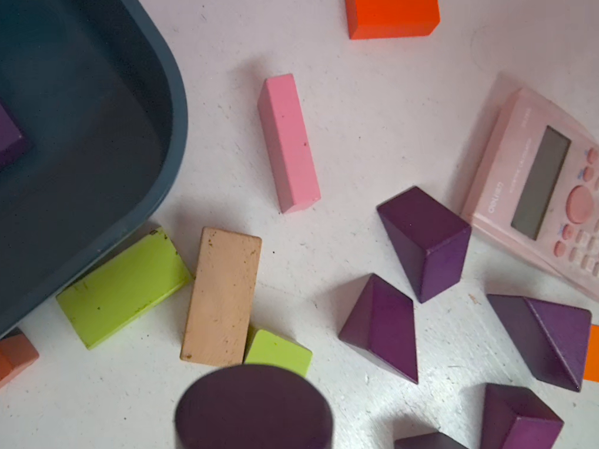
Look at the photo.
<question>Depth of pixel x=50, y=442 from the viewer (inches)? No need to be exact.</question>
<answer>It's roughly 7 in from the lens.</answer>
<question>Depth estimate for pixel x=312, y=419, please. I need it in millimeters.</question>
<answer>It's about 67 mm away.</answer>
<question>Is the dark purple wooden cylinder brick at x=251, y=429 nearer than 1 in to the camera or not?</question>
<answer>no</answer>
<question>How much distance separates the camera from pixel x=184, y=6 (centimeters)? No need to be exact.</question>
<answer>22 cm.</answer>
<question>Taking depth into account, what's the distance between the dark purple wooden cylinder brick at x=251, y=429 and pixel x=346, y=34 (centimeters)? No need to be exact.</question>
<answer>roughly 22 cm</answer>
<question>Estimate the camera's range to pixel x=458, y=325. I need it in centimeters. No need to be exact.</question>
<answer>It's roughly 24 cm from the lens.</answer>
